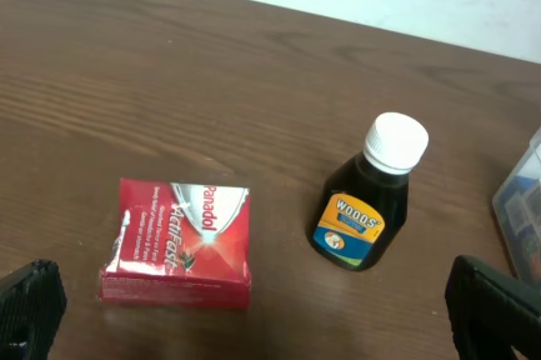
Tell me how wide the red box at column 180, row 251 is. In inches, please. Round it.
3 inches
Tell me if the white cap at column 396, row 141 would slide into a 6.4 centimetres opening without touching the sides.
Yes
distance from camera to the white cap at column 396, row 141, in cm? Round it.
21 centimetres
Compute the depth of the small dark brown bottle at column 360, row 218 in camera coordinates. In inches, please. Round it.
10 inches
